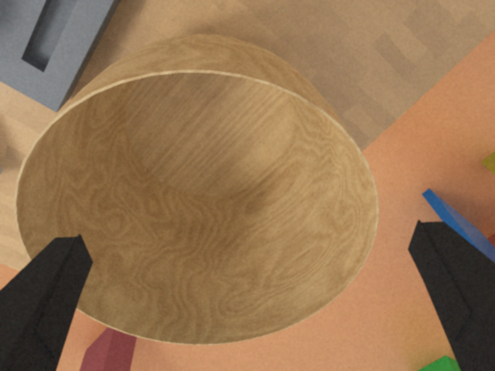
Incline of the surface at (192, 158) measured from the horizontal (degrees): 0
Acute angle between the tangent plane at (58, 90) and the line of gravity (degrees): 90
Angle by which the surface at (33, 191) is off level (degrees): 89
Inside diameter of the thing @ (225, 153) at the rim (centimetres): 23.3
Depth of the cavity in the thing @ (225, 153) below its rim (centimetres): 17.7
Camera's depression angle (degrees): 55
